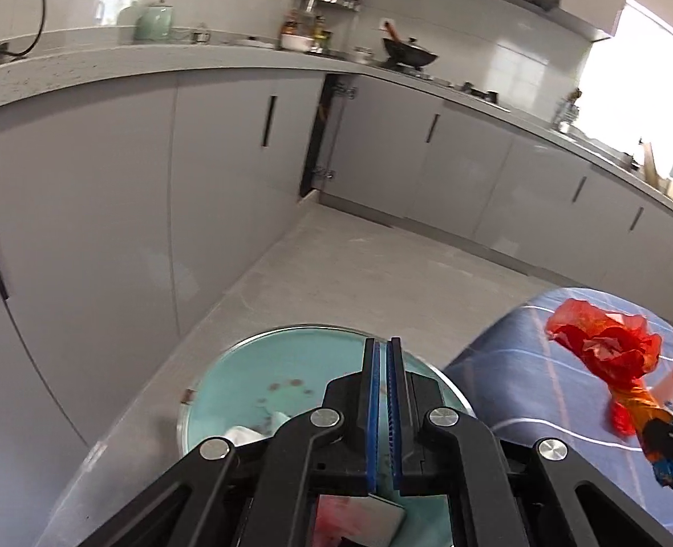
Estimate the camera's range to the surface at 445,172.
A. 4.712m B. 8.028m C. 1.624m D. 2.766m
C.
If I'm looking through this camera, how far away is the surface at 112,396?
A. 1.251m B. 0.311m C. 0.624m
C.
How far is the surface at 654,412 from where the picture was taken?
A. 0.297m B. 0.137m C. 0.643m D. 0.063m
B.
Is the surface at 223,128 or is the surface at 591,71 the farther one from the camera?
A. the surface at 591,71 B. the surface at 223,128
A.
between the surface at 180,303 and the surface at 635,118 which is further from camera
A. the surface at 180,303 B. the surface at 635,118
B.
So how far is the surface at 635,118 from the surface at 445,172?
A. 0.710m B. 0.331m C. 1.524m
C.
